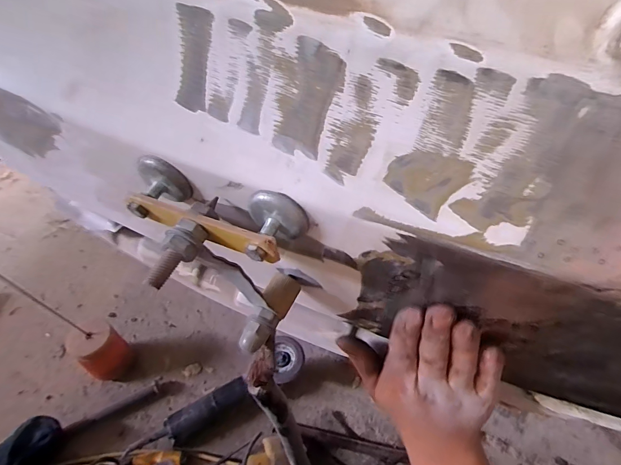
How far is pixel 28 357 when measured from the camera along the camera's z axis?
2.653 feet

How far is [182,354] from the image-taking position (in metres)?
0.830

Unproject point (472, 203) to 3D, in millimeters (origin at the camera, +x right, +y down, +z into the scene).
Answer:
(71, -13, 163)

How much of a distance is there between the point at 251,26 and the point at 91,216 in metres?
0.293

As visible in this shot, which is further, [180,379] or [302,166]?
[180,379]

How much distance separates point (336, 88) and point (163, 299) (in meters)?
0.859

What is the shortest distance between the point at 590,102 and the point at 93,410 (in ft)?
2.958

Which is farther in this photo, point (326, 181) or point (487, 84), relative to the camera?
point (326, 181)

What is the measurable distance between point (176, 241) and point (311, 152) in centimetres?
8.2

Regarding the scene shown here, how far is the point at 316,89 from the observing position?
161 mm

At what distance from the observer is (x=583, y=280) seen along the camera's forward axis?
0.528ft

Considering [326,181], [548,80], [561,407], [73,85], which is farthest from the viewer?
[561,407]

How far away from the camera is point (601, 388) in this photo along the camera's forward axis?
0.228m

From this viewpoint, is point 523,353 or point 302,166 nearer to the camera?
point 302,166

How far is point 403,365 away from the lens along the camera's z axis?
0.849 feet

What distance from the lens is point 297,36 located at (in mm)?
149

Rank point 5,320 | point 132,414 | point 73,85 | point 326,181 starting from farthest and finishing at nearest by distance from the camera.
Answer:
1. point 5,320
2. point 132,414
3. point 73,85
4. point 326,181

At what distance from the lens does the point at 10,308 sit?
0.856 metres

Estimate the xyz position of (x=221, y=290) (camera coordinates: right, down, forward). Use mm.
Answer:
(-85, 56, 355)

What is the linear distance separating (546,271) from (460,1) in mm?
116

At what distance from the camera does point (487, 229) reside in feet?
0.542

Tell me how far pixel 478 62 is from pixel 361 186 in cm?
6.8

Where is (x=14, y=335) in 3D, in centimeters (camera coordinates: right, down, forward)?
(-66.0, 23.1, 82.6)
